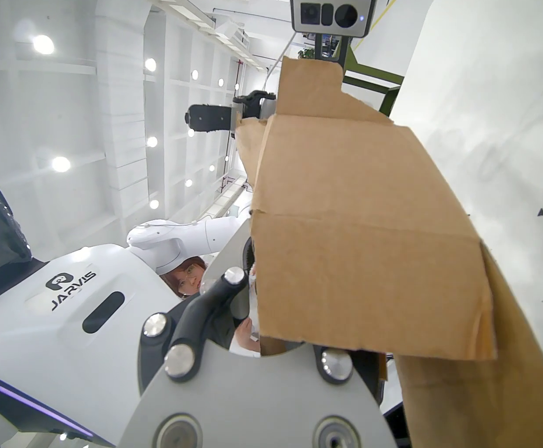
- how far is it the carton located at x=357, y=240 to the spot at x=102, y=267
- 40.6 cm.
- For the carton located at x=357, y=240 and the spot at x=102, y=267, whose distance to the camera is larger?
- The spot at x=102, y=267.
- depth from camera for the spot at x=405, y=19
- 159.3 cm.
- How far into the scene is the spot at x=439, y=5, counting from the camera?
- 34.6 cm.
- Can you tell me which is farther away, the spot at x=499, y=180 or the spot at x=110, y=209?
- The spot at x=110, y=209.
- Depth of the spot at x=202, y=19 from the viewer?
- 327.8 cm.
